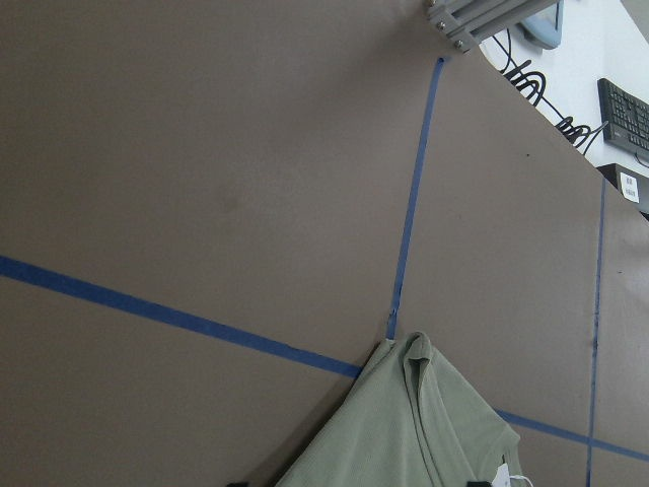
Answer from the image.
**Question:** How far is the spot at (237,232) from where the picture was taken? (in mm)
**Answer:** Somewhere near 333 mm.

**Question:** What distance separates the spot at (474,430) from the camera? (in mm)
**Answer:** Looks like 462 mm.

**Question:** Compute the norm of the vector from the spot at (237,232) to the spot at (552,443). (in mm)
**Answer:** That's roughly 466 mm.

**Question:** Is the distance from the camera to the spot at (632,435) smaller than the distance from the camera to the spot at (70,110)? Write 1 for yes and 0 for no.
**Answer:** 0

